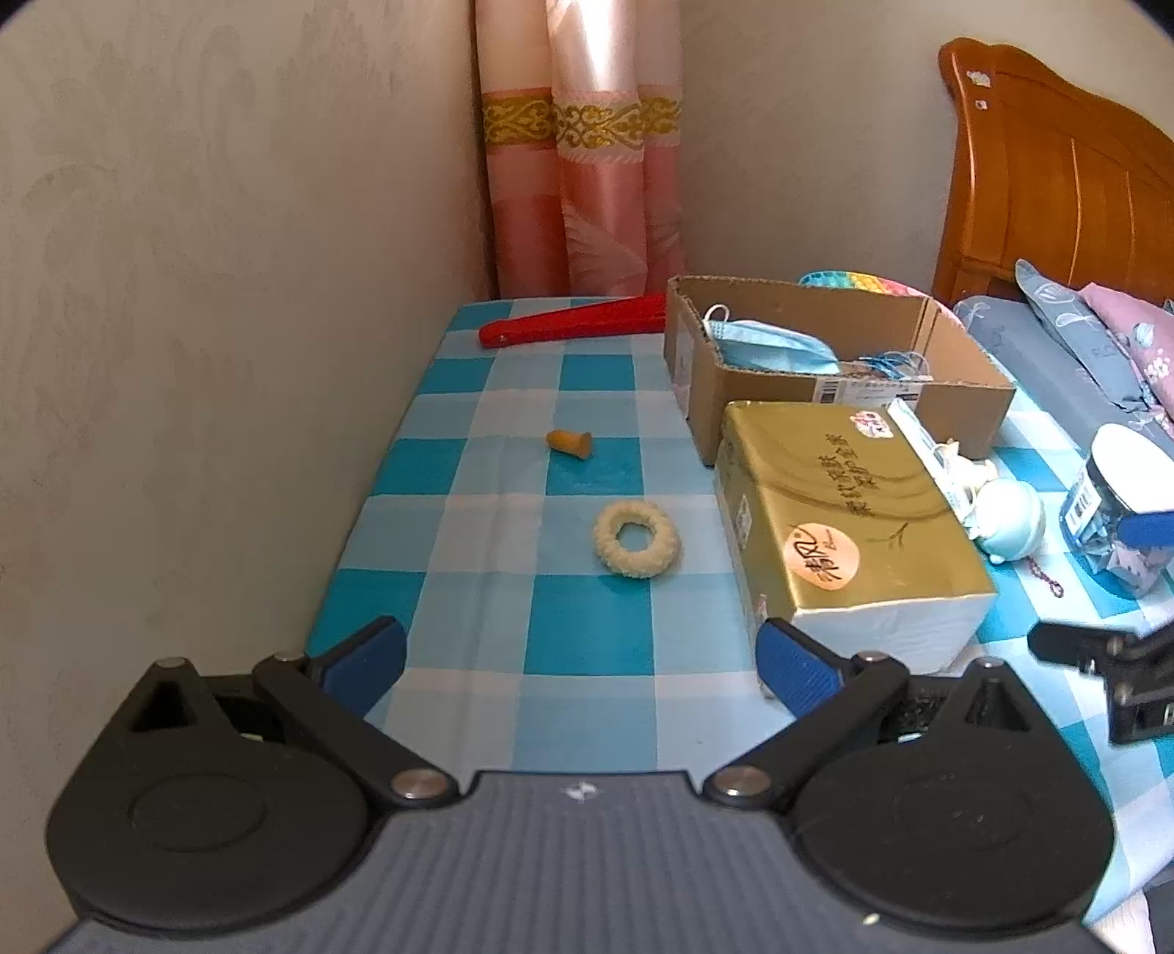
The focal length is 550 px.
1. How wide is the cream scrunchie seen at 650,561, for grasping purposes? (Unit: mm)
To fit around the cream scrunchie seen at 650,561, the fingers should spread 40 millimeters.
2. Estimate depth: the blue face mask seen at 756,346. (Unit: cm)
In this image, the depth of the blue face mask seen at 756,346 is roughly 29.7 centimeters.
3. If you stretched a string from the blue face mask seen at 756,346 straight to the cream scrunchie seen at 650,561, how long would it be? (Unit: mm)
The segment joining the blue face mask seen at 756,346 and the cream scrunchie seen at 650,561 has a length of 143 millimeters.
